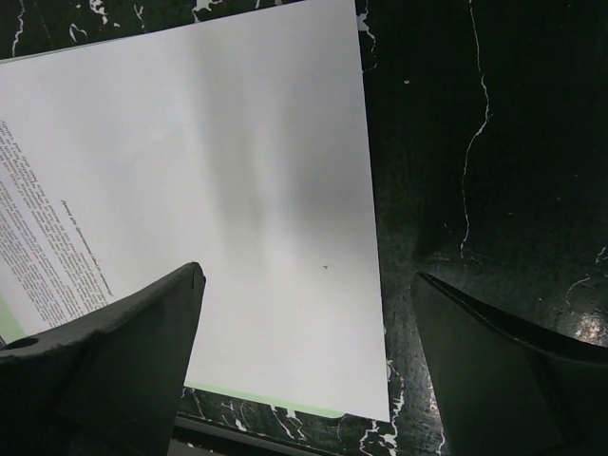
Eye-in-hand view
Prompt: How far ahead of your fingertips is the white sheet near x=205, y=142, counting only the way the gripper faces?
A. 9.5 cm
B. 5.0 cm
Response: B

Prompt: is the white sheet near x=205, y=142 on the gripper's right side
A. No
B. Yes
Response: A

